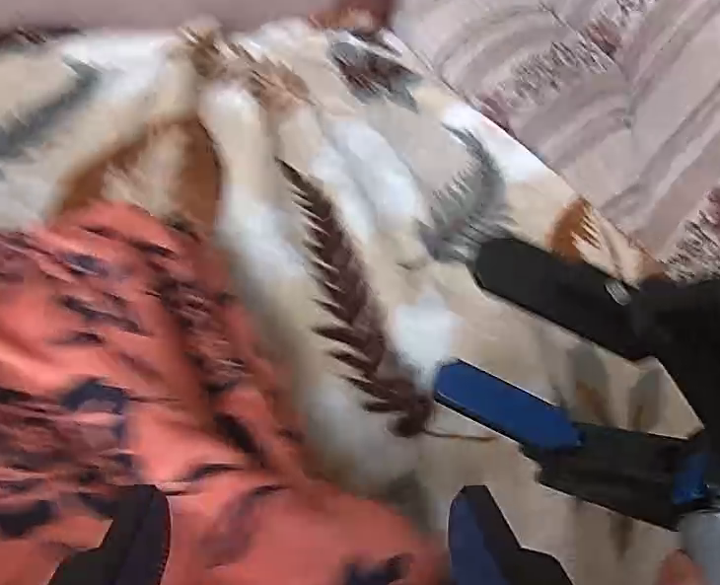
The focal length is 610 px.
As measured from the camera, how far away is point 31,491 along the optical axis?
171 mm

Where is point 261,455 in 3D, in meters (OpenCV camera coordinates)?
(-0.034, 0.057, 0.207)

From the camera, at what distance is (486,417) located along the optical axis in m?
0.23

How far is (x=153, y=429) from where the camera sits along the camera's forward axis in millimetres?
202

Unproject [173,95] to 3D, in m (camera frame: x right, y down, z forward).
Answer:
(-0.142, -0.156, 0.440)

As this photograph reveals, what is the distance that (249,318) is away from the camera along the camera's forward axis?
0.33 meters

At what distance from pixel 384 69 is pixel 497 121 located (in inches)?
5.17

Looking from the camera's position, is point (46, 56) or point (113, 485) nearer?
point (113, 485)

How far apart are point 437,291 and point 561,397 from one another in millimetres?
105

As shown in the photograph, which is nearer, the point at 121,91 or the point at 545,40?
the point at 121,91

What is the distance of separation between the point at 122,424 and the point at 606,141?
1.755ft

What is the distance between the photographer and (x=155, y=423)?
0.20m

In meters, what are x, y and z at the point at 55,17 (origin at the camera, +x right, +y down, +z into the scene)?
(-0.286, -0.275, 0.494)

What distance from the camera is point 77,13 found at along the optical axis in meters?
0.51

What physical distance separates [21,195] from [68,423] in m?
0.20

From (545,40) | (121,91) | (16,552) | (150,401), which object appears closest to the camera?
(16,552)

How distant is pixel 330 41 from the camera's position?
64.3cm

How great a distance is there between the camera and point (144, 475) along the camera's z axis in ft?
0.63

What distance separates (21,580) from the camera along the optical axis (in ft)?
0.48

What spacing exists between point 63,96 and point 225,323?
10.81 inches

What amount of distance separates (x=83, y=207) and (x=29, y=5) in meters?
0.29

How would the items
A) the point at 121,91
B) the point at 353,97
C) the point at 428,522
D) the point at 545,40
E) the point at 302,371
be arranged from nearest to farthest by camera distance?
1. the point at 428,522
2. the point at 302,371
3. the point at 121,91
4. the point at 353,97
5. the point at 545,40
